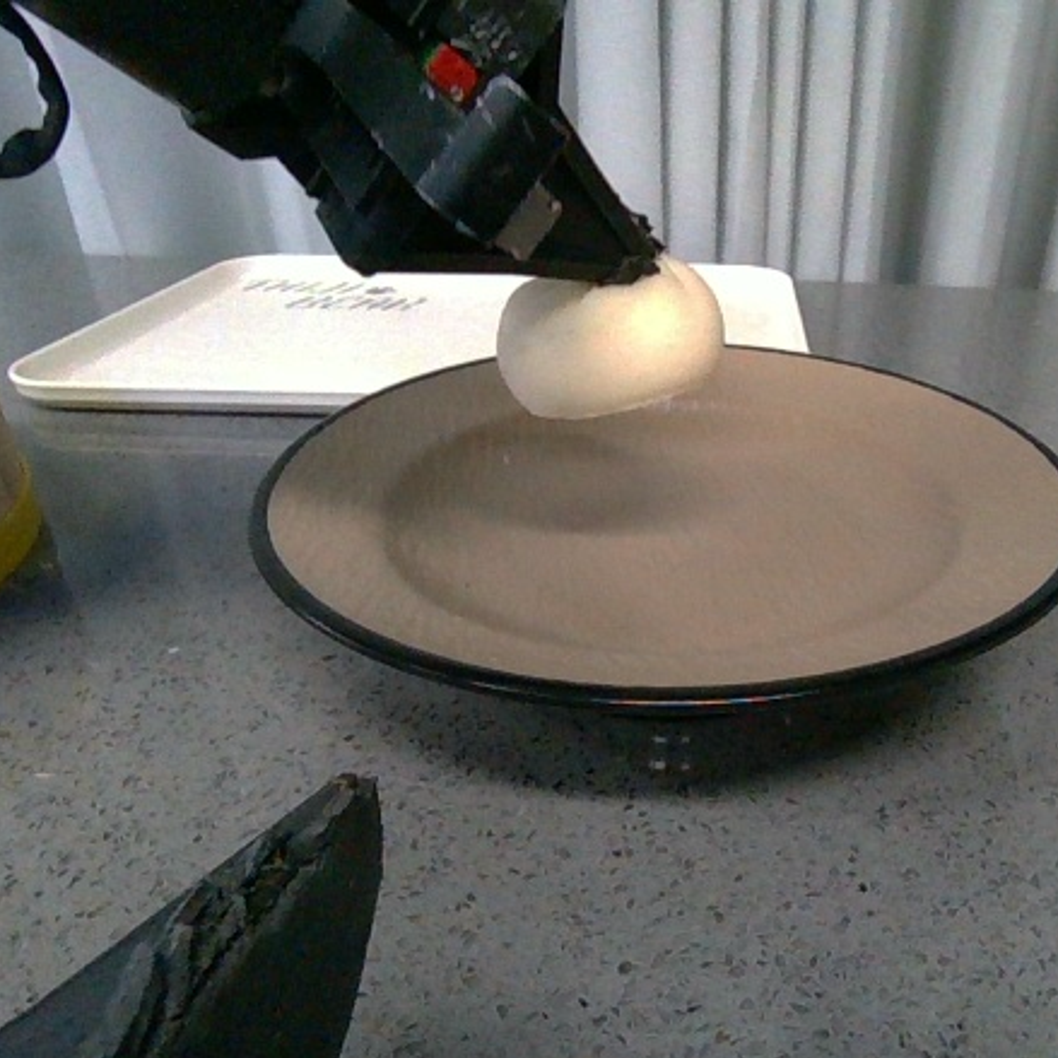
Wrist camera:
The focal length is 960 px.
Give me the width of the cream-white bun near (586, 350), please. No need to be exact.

About 3 cm.

